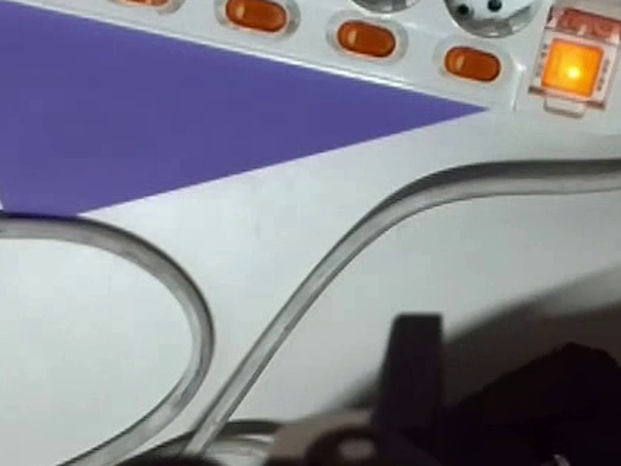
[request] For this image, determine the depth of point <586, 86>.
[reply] ~0.411 meters
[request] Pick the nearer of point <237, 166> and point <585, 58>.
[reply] point <585, 58>
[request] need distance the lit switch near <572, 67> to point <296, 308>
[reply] ~0.164 meters
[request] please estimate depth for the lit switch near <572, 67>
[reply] ~0.408 meters
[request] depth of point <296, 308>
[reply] ~0.484 meters
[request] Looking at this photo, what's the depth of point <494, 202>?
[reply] ~0.469 meters
